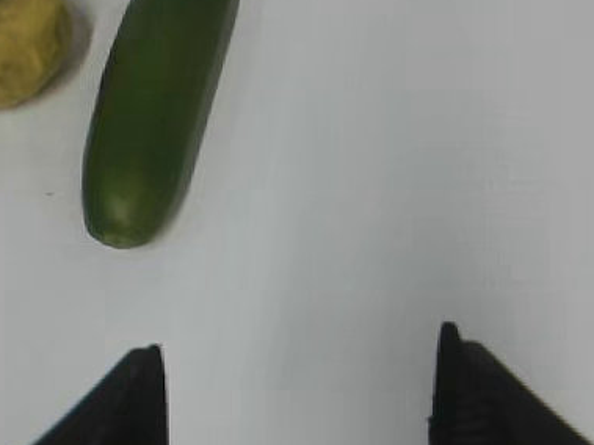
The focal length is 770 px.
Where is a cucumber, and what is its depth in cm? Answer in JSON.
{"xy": [168, 52], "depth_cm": 36.0}
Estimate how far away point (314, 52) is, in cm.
40.8
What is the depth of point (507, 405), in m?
0.097
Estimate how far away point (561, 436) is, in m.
0.090
